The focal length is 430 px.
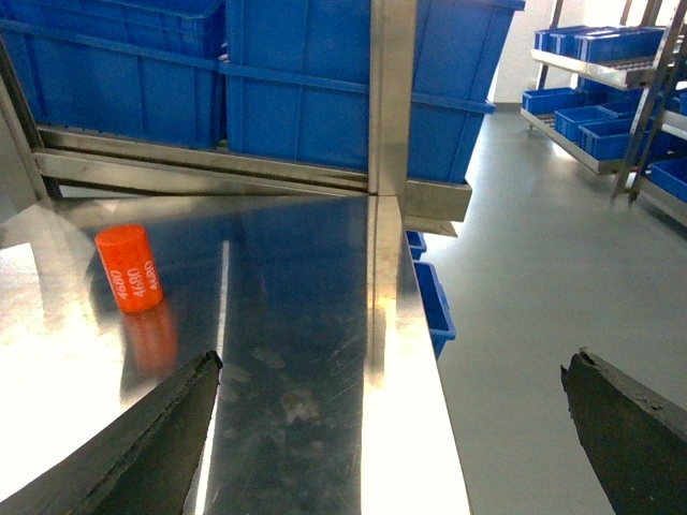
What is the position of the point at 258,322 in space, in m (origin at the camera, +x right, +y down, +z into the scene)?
(-0.096, 0.058, 0.447)

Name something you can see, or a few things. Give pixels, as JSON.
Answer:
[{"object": "grey floor", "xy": [537, 279]}]

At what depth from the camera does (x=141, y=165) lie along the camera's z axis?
743 millimetres

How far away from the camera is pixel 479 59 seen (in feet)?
2.323

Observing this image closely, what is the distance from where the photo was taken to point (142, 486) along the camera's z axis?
2.93 inches

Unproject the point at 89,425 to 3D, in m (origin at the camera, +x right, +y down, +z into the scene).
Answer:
(-0.203, 0.124, 0.333)

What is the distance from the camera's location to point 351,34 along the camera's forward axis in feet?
2.276

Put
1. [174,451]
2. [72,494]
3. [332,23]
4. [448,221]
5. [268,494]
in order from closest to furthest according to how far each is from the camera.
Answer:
[72,494], [174,451], [268,494], [332,23], [448,221]

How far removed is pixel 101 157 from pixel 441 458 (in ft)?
2.436

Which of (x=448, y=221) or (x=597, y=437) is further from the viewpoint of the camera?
(x=448, y=221)

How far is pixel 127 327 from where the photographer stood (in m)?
0.436

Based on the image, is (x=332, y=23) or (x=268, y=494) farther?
(x=332, y=23)

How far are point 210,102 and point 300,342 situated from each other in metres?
0.582

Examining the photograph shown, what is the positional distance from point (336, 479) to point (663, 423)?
0.262 m

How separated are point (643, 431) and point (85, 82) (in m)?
0.969

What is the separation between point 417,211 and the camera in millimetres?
823

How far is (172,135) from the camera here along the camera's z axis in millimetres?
837

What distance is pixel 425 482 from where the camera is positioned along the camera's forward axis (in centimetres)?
29.3
